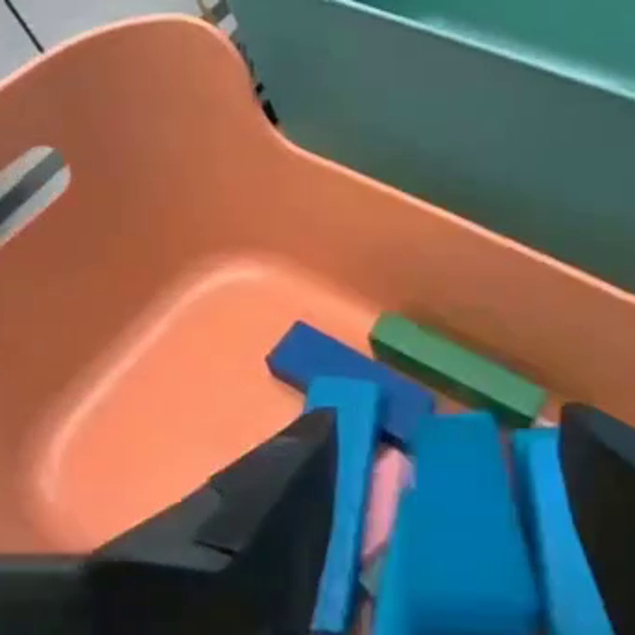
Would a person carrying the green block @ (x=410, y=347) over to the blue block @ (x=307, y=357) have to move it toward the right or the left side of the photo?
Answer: left
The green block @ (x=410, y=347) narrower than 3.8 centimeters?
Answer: yes
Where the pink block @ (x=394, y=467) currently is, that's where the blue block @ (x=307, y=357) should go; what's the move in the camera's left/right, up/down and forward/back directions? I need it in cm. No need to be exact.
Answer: 4 centimeters to the right / 4 centimeters down / 3 centimeters back
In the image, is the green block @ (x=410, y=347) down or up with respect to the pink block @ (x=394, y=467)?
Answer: up
